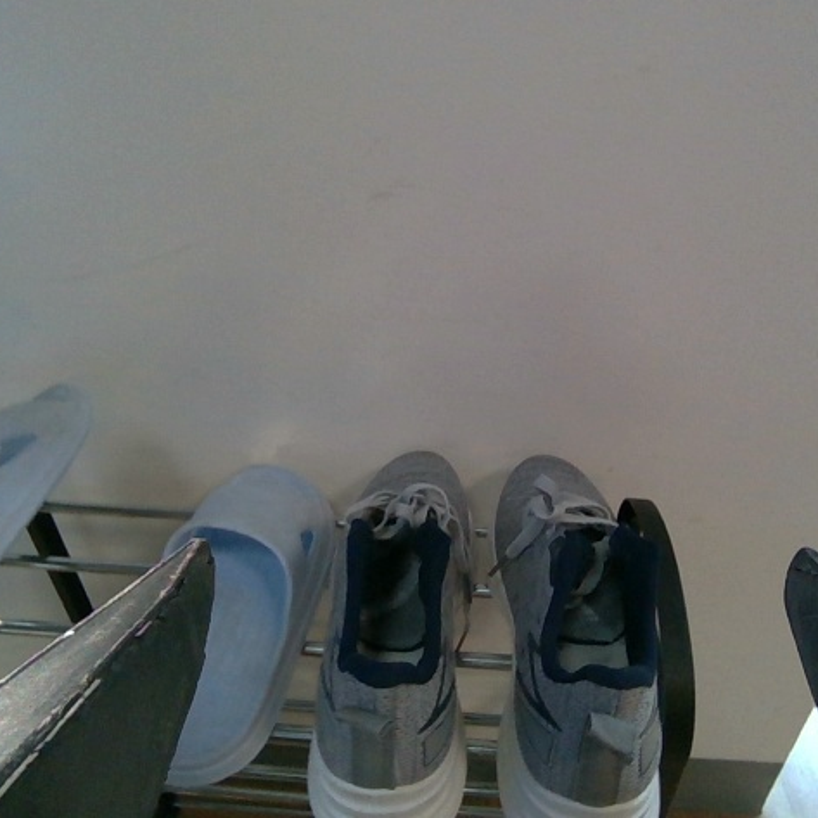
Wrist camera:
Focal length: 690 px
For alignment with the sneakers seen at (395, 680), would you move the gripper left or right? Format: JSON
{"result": "left"}
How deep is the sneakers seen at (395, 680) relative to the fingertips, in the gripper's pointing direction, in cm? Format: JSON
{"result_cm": 14.2}
